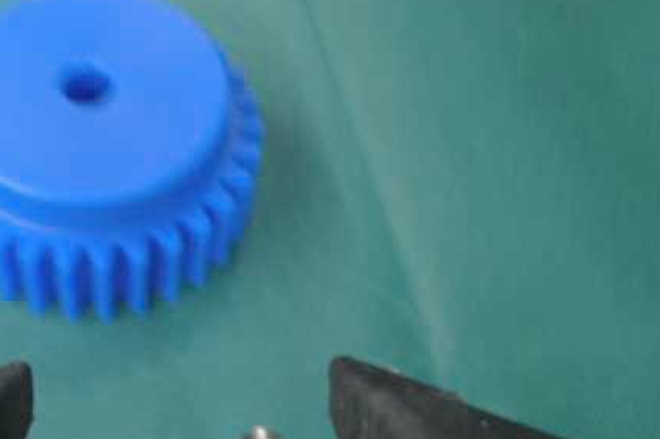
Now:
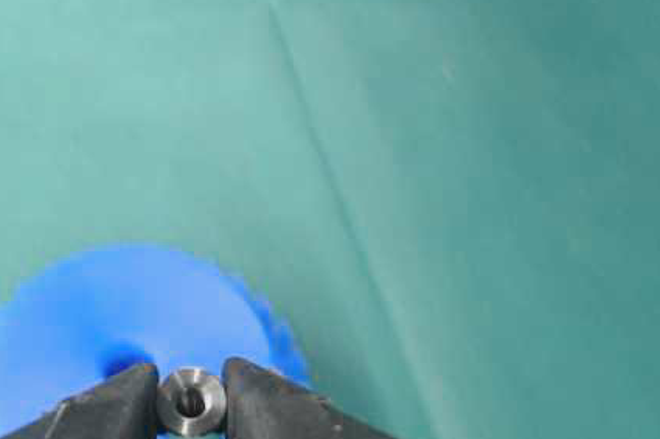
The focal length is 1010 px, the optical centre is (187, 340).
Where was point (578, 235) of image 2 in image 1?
[520, 95]
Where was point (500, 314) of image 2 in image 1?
[445, 158]
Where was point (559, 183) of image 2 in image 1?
[505, 51]
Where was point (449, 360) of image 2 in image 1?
[395, 195]
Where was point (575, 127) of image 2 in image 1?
[522, 5]
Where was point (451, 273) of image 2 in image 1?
[401, 122]
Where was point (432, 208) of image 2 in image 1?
[387, 65]
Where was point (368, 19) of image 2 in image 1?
out of view
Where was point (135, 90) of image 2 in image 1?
out of view
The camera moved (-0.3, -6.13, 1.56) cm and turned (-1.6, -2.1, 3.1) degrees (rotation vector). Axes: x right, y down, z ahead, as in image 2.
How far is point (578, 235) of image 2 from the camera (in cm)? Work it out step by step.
Match in image 1: (520, 95)
Lens distortion: small
Corrected for the turn = (520, 95) rotated by (1.6, 2.1, -3.1) degrees = (549, 43)
Disparity in y = 43 - 235 = -192 px
Pixels from centre = 43 - 340 = -297 px
Depth = (focal length × move down - pixels from centre × move ahead) / disparity = (1010 × (-6.13) - (-297) × 1.56) / (-192) = (-6191.3 - (-463.32)) / (-192) = -5727.98 / (-192) = 29.8 cm
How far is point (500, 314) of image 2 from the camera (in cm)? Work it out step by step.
Match in image 1: (445, 158)
Lens distortion: small
Corrected for the turn = (445, 158) rotated by (1.6, 2.1, -3.1) degrees = (475, 112)
Disparity in y = 112 - 314 = -202 px
Pixels from centre = 112 - 340 = -228 px
Depth = (focal length × move down - pixels from centre × move ahead) / disparity = (1010 × (-6.13) - (-228) × 1.56) / (-202) = (-6191.3 - (-355.68)) / (-202) = -5835.62 / (-202) = 28.9 cm
